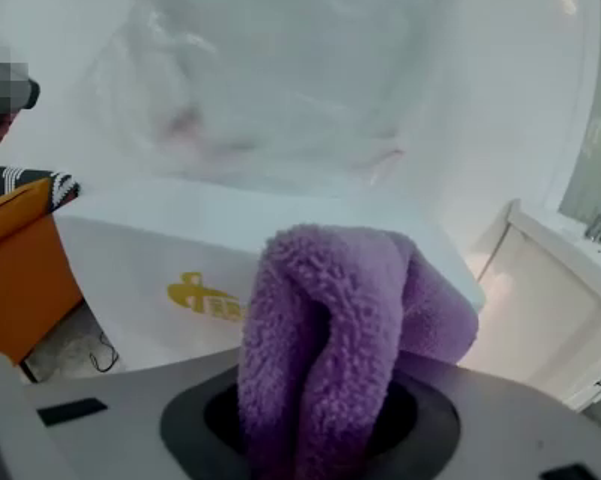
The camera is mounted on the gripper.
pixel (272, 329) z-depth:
65 millimetres
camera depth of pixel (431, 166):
468 millimetres
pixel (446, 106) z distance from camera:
387 millimetres
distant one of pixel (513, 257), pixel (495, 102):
pixel (513, 257)
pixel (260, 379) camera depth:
65 millimetres
